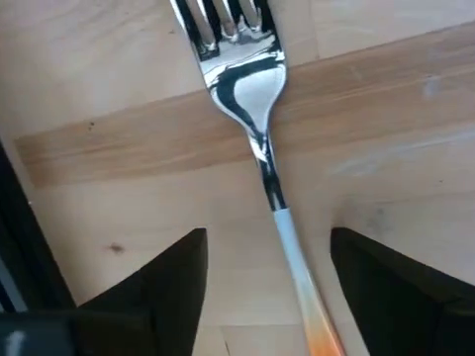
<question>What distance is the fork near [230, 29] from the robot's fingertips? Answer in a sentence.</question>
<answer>Measured from the fingertips, the fork near [230, 29] is 6.6 centimeters away.</answer>
